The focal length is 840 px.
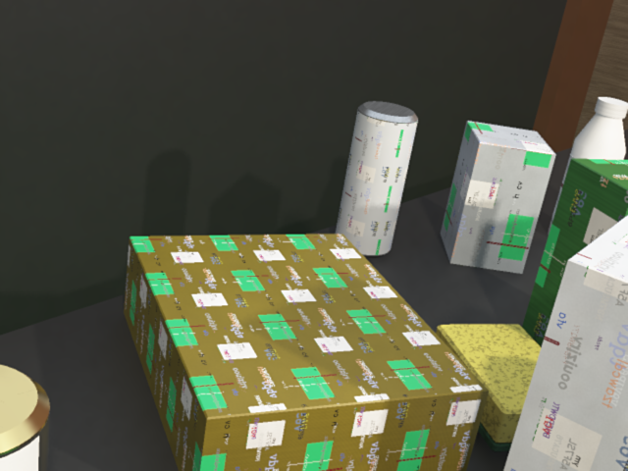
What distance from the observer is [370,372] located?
0.470 meters

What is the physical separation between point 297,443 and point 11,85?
513 millimetres

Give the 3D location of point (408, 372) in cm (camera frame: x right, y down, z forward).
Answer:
(5.4, 7.8, 47.6)

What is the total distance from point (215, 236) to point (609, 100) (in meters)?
0.450

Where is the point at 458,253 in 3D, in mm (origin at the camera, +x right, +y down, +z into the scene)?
(134, 17, 777)

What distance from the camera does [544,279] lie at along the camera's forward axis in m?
0.612

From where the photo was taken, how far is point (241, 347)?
47.2cm

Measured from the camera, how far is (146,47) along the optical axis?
2.947 ft

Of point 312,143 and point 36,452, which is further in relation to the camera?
point 312,143

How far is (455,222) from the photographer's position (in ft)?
2.571

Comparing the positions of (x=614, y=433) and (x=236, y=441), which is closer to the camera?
(x=614, y=433)

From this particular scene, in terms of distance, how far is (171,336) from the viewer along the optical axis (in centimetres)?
47.4

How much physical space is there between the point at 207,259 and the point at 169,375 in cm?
11.0

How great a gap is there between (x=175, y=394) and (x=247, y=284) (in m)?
0.102

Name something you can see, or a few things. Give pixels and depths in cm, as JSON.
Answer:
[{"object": "box", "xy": [496, 196], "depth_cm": 75.5}, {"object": "can", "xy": [376, 176], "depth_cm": 72.9}]

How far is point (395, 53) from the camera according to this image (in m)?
1.269

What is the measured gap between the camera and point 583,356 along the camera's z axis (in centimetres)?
38.9

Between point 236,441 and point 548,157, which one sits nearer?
point 236,441
